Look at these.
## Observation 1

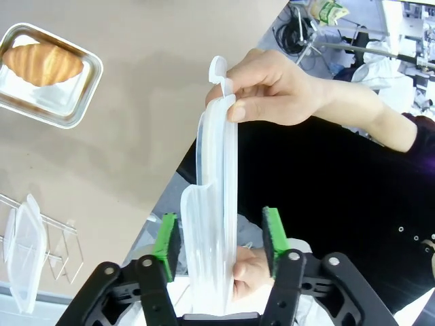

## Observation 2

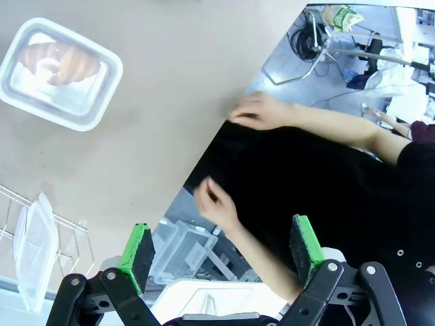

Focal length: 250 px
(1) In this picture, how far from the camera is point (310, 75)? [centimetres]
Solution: approx. 216.1 cm
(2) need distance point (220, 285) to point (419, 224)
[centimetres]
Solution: approx. 74.4 cm
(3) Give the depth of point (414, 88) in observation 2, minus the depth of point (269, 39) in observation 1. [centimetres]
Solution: 36.9 cm
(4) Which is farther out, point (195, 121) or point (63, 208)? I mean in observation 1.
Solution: point (195, 121)
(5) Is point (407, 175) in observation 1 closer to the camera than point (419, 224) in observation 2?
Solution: no
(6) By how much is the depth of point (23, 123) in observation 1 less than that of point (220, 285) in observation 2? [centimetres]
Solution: 54.9 cm
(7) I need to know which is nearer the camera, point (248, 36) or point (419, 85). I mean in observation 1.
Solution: point (248, 36)
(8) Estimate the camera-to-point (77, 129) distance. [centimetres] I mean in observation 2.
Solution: approx. 34.2 cm
